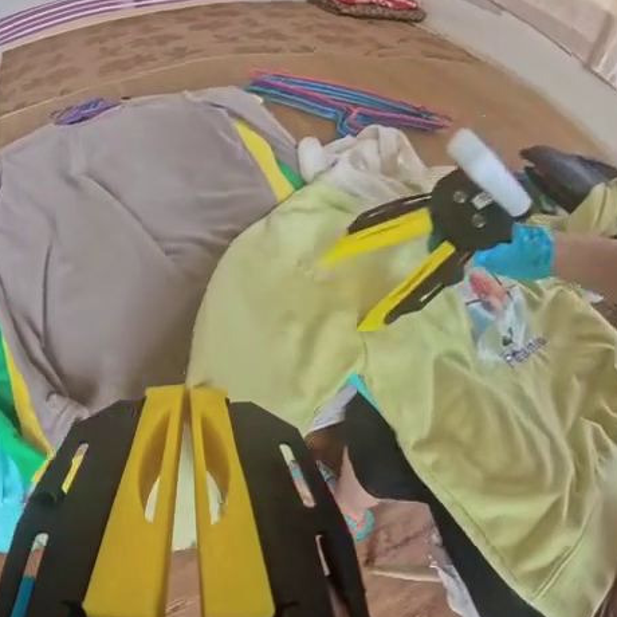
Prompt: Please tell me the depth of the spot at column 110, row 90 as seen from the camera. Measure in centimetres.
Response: 104.4 cm, roughly.

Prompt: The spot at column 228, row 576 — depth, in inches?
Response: Looks like 2.3 in.

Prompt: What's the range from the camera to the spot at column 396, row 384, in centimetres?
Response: The spot at column 396, row 384 sits about 50.9 cm away.

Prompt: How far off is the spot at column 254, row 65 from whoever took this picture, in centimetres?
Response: About 124.3 cm from the camera.

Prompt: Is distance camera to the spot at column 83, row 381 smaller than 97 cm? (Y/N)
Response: Y

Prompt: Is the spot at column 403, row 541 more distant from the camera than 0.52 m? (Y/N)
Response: Y

